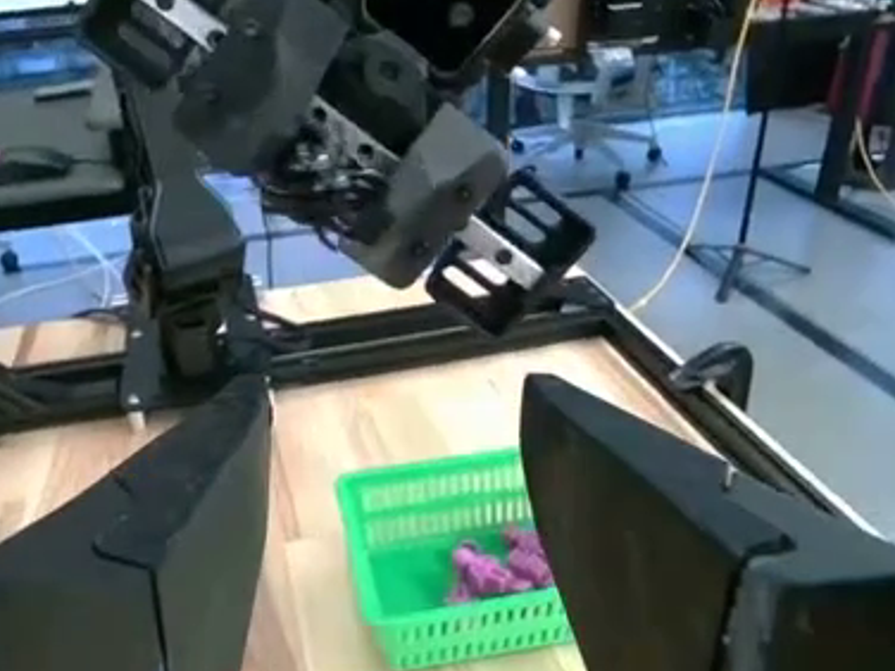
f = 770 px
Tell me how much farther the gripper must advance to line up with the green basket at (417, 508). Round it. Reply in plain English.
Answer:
The forward offset of the green basket at (417, 508) from the gripper's fingertips along the approach axis is 31 centimeters.
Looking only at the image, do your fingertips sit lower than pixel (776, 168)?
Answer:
Yes.
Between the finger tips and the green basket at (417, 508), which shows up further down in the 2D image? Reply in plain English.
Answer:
The green basket at (417, 508) is further down in the 2D image.
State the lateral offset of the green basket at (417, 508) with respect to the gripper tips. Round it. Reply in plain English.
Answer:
The left/right displacement of the green basket at (417, 508) relative to the tool tip is 4 centimeters to the right.
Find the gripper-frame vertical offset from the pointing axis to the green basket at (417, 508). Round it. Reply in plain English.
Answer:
Viewed through the wrist-mounted camera, the green basket at (417, 508) is displaced vertically from the gripper's boresight by 25 centimeters down.
